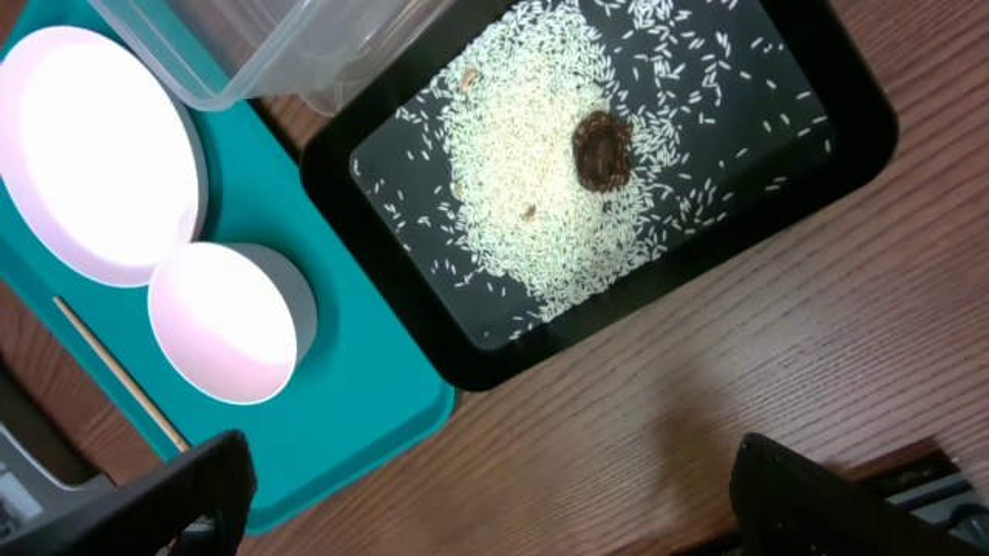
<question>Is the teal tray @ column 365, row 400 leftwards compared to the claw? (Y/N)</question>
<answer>Y</answer>
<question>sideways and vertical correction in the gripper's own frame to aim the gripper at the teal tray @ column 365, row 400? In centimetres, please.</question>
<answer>left by 9.9 centimetres / down by 18.0 centimetres</answer>
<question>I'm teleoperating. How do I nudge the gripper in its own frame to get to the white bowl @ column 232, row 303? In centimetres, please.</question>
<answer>left by 20.0 centimetres / down by 10.7 centimetres / forward by 26.7 centimetres</answer>
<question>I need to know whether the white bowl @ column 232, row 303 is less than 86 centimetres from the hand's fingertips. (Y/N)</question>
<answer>Y</answer>
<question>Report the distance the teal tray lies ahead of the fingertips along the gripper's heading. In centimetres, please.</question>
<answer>24.3 centimetres</answer>
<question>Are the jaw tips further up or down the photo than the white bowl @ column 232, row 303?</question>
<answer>down</answer>
